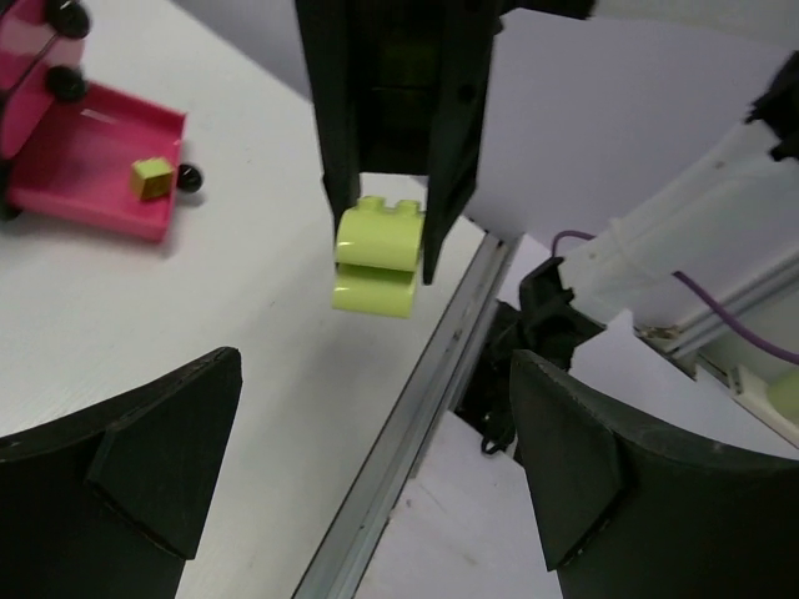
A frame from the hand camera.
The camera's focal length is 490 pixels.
Operator: If we only count the gripper's forward direction, how far is the yellow-green lego located at x=154, y=174 from the fingertips in m? No need to be exact. Number only.
Robot: 0.31
Operator: Is the yellow-green lego located at x=154, y=174 left or right of the robot hand?
Robot: left
